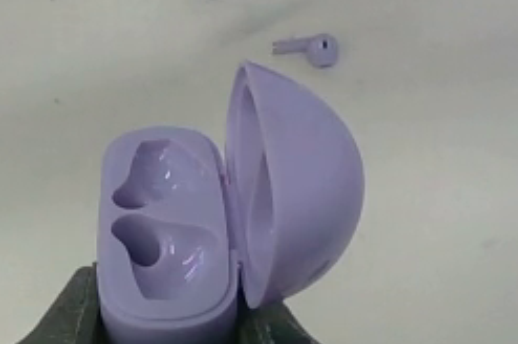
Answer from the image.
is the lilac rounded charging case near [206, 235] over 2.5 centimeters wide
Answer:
Yes
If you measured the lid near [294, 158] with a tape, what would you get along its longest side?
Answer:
Approx. 3.2 centimeters
